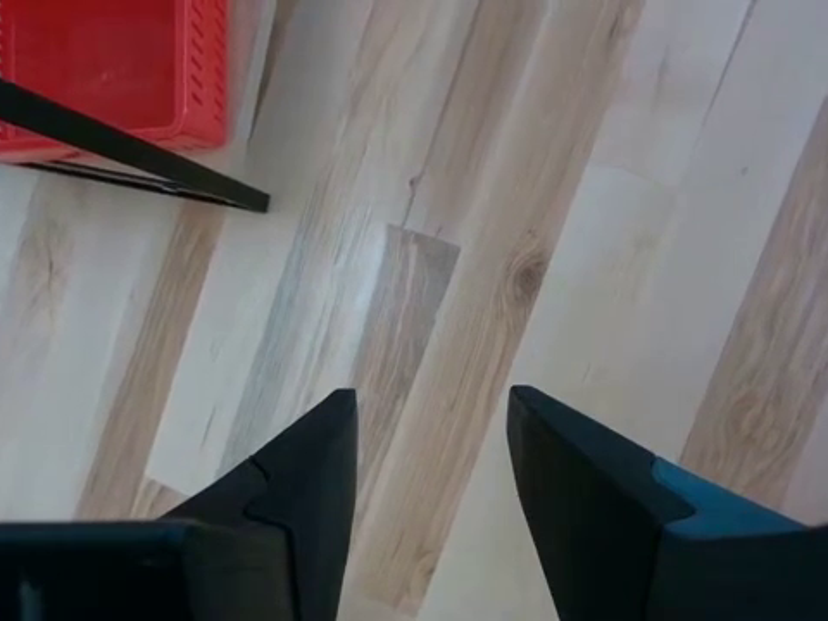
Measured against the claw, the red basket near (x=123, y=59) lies left.
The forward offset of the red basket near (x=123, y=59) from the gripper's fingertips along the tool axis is 24.6 cm.
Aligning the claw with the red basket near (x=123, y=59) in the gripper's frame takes 15.6 cm to the left and 8.5 cm up.
